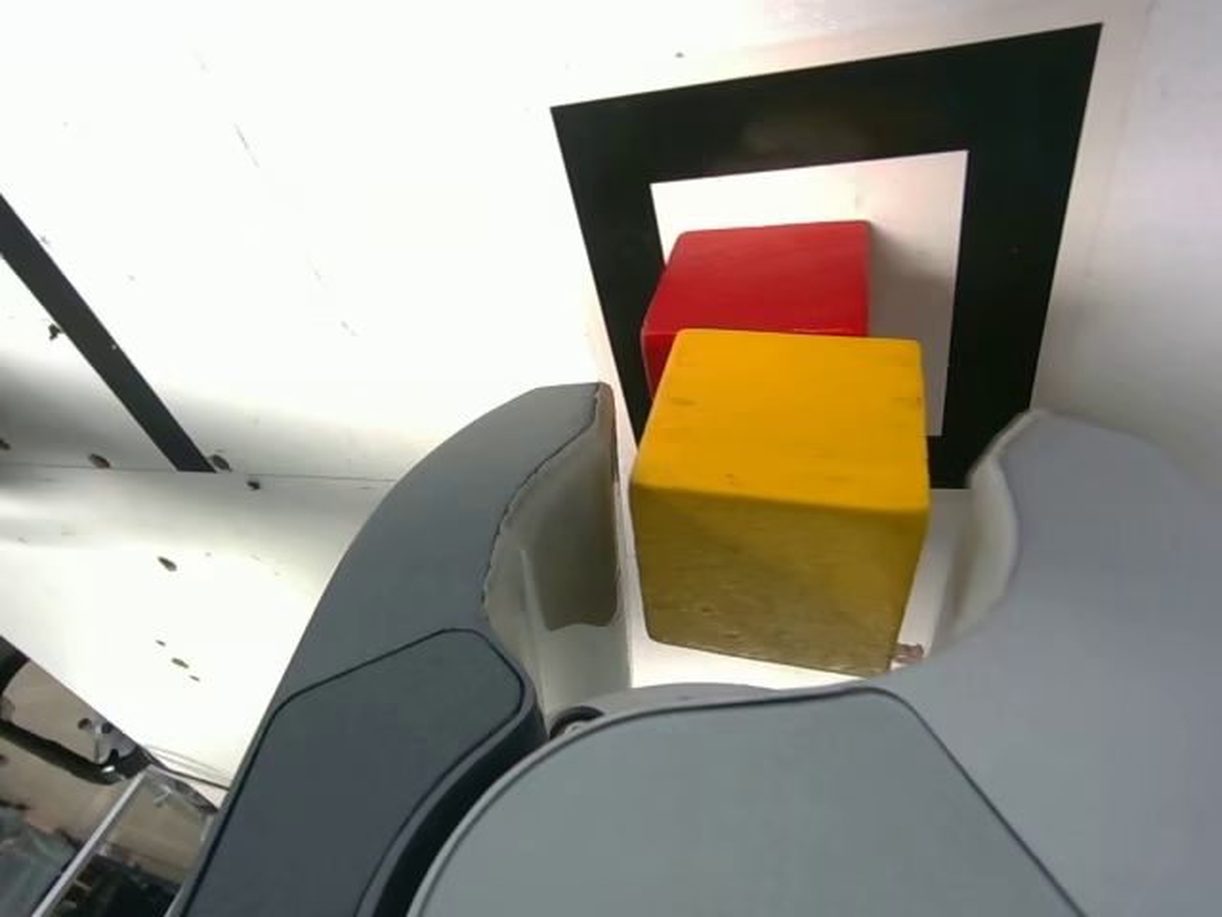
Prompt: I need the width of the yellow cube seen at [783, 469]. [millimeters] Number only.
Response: 38

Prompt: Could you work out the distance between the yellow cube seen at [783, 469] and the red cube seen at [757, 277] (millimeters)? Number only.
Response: 58

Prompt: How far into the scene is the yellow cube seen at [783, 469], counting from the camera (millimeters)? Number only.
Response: 100

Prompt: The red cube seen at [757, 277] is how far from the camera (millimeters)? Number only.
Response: 144

